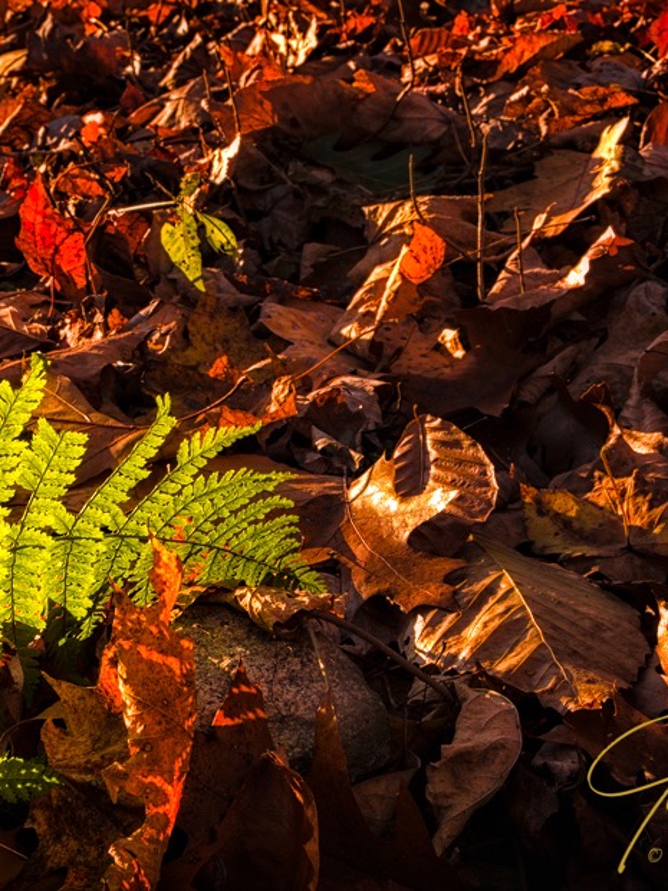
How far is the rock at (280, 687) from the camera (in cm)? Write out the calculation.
Opposite edges: (176, 626), (390, 720)
Physical size ~ 10.9 cm
Apparent size = sqrt((390 - 176)**2 + (720 - 626)**2) = 234 px
Focal length ~ 3000 px
Distance from the camera = focal length * physical size / apparent size = 3000 * 10.9 / 234 = 139.7 cm
